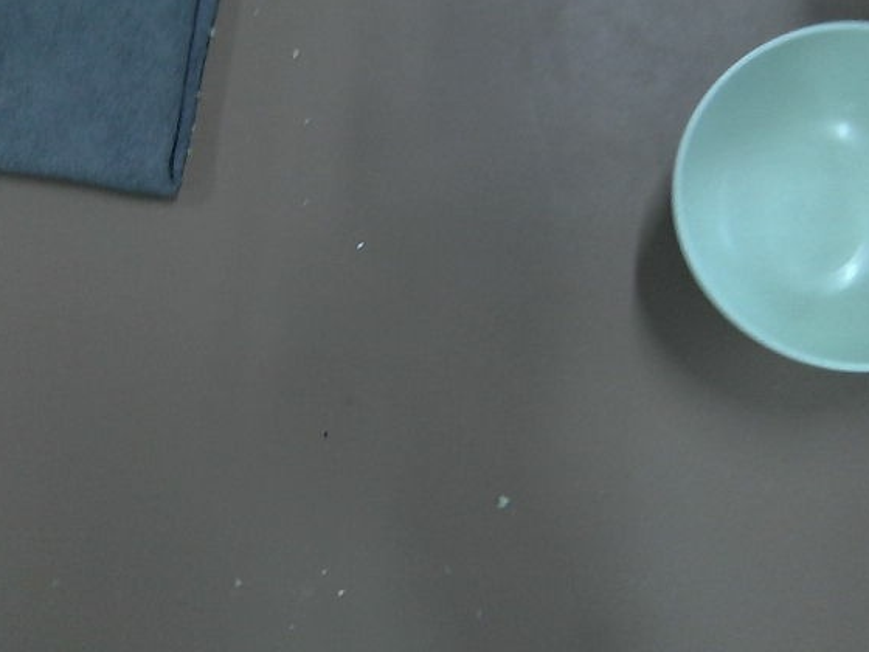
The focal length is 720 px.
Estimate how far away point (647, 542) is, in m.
0.324
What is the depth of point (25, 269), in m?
0.363
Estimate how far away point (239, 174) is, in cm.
35.4
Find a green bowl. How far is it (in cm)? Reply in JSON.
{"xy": [826, 174], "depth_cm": 31.4}
